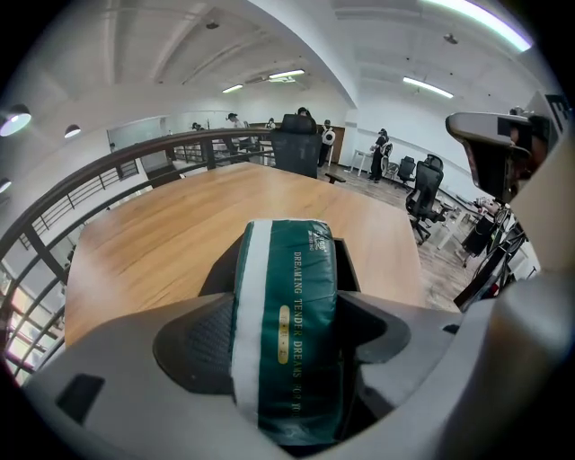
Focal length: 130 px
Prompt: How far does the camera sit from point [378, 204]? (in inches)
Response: 19.9

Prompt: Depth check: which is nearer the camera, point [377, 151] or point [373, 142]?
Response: point [377, 151]

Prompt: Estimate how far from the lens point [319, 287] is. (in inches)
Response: 2.7

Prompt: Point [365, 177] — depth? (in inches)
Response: 152.5

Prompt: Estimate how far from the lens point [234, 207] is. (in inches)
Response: 15.2

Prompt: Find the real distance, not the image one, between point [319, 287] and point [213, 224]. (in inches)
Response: 12.6

